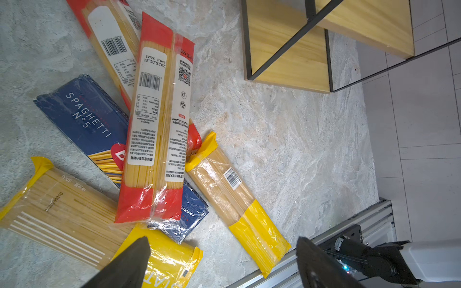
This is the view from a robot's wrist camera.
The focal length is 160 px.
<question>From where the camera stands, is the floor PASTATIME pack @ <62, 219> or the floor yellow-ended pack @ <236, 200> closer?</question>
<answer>The nearer one is the floor PASTATIME pack.</answer>
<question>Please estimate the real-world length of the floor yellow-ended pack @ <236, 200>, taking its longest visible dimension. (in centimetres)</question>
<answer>Around 28.2 cm long.</answer>
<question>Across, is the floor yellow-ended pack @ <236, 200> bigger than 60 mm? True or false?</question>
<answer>true</answer>
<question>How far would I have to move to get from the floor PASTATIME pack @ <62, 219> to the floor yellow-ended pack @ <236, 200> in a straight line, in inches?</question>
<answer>I'd say 10.1 in.</answer>
